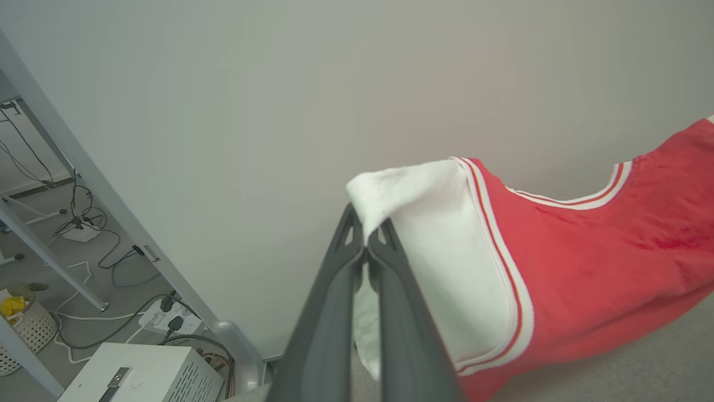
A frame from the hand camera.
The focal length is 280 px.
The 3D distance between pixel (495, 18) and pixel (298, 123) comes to 261 mm.
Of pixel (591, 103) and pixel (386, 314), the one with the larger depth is pixel (591, 103).
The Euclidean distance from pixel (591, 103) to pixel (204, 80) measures 514 mm.
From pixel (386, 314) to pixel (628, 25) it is 505 mm.
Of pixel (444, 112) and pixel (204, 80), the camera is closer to pixel (204, 80).
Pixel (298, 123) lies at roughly 337 mm from the camera.
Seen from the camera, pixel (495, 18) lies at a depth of 308 mm.
